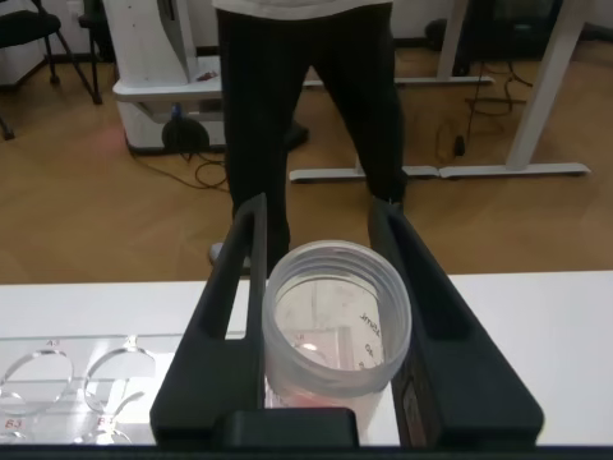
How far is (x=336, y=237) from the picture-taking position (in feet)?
4.60

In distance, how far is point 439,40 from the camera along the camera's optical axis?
2856 millimetres

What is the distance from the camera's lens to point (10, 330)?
258mm

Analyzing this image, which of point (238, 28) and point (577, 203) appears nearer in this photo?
point (238, 28)

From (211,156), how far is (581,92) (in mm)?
2009

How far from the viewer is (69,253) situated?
52.65 inches

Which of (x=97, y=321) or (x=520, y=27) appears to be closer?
(x=97, y=321)

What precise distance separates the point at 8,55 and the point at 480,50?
9.707 ft

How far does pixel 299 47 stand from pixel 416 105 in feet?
4.83

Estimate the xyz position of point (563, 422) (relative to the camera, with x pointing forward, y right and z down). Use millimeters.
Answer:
(220, 134, 100)

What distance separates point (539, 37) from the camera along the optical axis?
8.488 ft

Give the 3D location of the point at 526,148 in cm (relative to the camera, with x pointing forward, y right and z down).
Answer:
(159.2, 82.9, -30.6)

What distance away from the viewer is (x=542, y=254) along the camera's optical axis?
1348 millimetres

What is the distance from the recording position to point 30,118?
83.73 inches

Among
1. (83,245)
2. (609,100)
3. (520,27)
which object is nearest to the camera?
(83,245)

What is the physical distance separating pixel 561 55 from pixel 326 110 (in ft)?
3.50

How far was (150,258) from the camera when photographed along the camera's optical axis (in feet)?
4.32
